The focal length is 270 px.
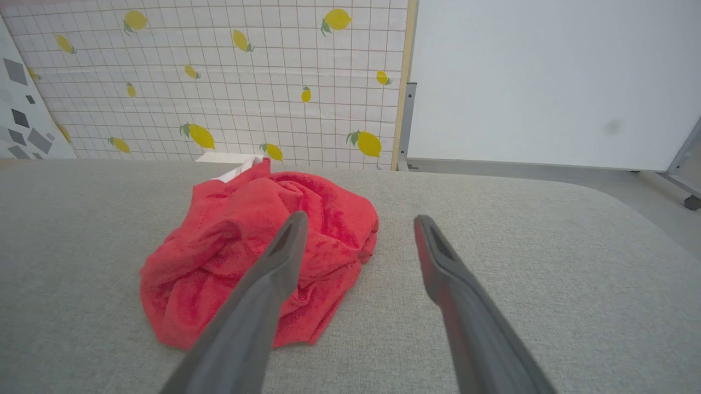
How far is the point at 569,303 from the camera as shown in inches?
8.63

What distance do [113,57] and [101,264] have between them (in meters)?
0.93

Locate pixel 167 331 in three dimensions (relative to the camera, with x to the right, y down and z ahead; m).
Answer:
(-0.121, 0.089, 0.175)

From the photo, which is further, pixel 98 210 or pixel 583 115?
pixel 583 115

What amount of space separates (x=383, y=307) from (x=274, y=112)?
0.81 meters

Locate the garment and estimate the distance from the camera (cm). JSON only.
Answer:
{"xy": [241, 247], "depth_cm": 18.5}

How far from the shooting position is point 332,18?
72.6 cm

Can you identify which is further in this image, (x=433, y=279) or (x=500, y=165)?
(x=500, y=165)

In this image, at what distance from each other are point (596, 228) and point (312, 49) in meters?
0.76

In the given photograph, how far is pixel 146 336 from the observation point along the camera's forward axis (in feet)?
0.62

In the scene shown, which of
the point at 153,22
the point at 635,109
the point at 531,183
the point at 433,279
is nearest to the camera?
the point at 433,279

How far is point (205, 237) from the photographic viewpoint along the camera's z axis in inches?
7.16

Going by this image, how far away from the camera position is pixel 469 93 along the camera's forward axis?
3.129ft

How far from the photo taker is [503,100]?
0.96 metres

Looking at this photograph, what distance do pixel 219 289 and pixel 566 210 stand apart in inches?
15.66

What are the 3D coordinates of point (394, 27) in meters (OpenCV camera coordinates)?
(0.121, -0.460, 0.724)

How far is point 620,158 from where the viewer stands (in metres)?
1.03

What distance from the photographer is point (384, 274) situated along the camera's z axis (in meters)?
0.24
